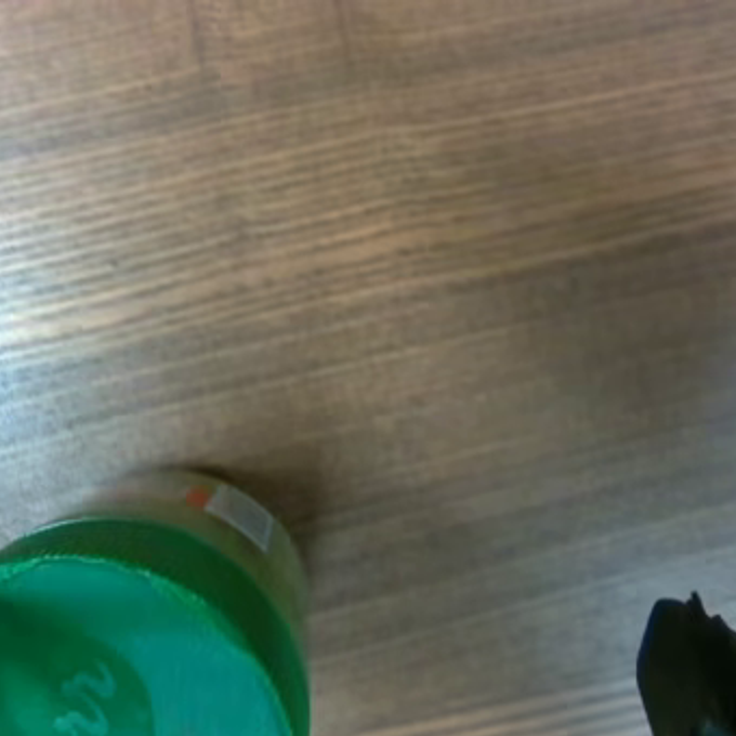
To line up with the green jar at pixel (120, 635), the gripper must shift left.
